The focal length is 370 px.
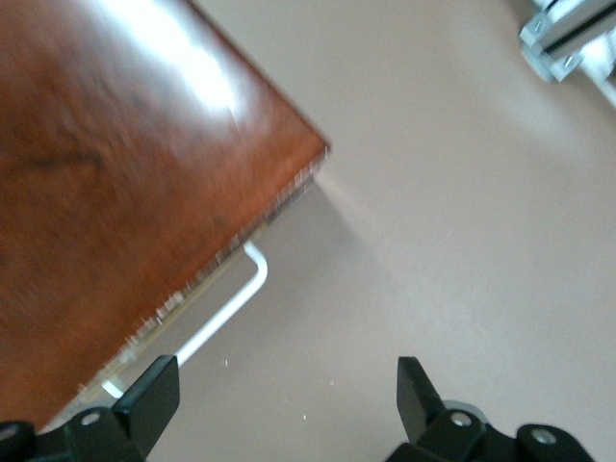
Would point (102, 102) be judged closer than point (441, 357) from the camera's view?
Yes

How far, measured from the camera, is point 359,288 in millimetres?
465

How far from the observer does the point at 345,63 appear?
0.453m

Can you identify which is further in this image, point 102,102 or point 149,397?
point 102,102

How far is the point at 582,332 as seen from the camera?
0.482 metres

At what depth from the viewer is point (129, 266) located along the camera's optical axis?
0.240 meters

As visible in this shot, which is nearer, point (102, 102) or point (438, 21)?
point (102, 102)

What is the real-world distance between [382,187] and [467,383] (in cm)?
27.4

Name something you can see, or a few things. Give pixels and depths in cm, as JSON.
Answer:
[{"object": "handle", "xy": [226, 318], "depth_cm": 45.8}, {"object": "box", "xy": [116, 174], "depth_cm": 23.8}]

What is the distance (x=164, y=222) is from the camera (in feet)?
0.788

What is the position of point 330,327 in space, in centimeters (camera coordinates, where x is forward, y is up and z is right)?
(46.5, -11.5, 2.4)

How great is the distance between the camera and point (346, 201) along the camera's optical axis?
18.10 inches

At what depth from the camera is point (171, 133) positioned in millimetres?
238

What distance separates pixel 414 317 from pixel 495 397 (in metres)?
0.152

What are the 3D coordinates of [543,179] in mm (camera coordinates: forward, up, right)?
(471, 71, 296)

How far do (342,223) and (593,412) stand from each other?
1.360 ft

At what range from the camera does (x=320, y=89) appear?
0.453m

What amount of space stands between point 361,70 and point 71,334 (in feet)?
1.328
